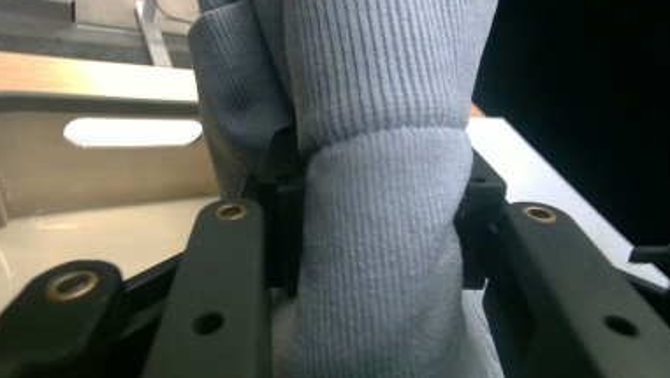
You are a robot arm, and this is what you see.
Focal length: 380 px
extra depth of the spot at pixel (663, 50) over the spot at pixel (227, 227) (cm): 94.3
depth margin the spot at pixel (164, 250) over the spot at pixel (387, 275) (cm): 19.3
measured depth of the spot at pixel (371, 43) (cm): 7.4
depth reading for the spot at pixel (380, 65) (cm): 7.4
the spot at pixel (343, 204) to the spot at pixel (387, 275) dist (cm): 1.6
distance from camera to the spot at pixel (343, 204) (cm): 7.6
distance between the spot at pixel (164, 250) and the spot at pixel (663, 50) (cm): 132.3
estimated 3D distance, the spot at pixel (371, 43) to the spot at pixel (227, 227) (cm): 4.5
